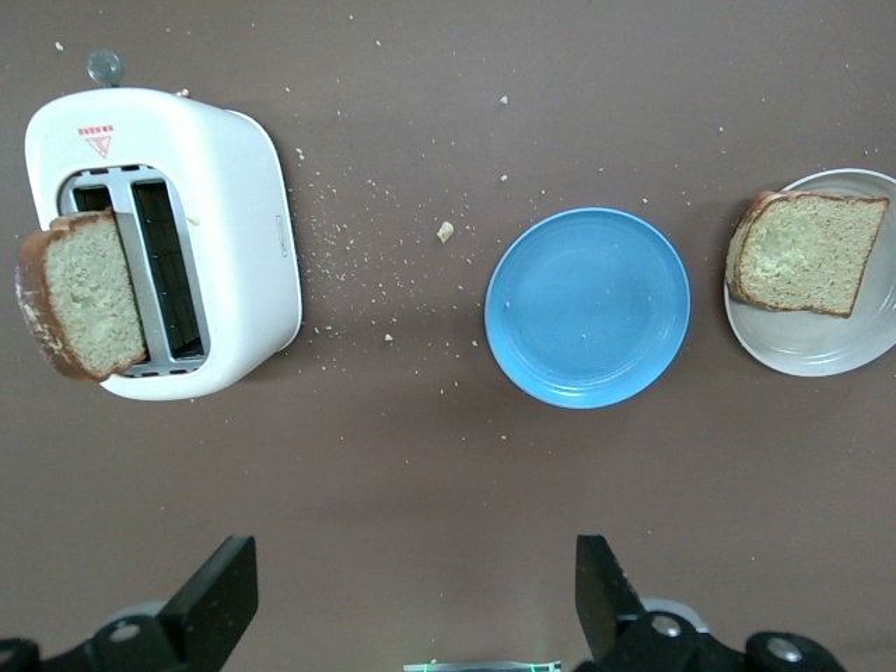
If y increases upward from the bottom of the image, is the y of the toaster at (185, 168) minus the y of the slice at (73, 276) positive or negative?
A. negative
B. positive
B
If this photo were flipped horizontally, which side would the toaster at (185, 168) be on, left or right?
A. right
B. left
A
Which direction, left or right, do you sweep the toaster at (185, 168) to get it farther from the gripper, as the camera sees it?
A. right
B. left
B
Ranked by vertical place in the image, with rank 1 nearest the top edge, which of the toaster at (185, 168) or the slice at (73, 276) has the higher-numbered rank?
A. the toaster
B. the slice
B
